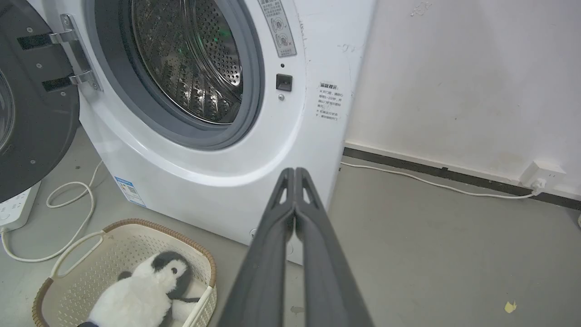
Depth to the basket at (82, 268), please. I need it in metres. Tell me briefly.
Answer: Looks like 0.450 m.
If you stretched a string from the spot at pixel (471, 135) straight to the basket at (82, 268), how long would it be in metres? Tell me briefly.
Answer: Somewhere around 1.126 m.
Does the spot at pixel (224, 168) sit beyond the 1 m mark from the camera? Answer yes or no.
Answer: No.
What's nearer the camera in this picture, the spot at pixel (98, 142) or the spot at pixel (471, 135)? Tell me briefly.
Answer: The spot at pixel (98, 142) is nearer.
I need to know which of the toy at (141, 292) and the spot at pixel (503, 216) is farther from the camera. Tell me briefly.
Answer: It would be the spot at pixel (503, 216).
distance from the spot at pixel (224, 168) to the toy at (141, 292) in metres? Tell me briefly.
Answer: They're about 0.286 m apart.
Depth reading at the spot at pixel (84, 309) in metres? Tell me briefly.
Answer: Looks like 0.456 m.
